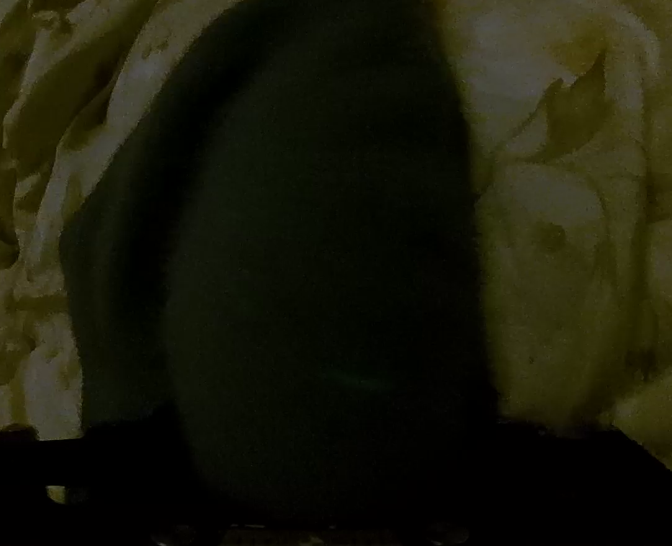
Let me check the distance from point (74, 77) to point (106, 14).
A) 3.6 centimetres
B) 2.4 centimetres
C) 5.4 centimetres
C
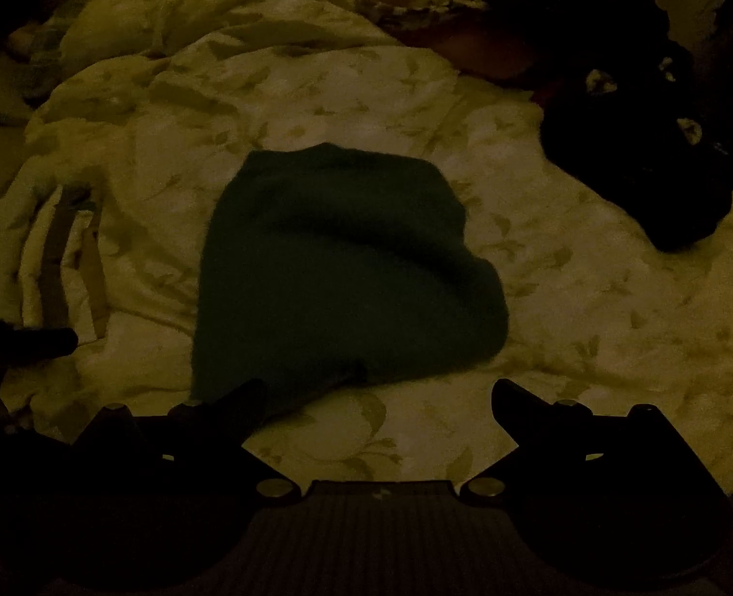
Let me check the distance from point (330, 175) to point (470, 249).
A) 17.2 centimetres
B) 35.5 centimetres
A
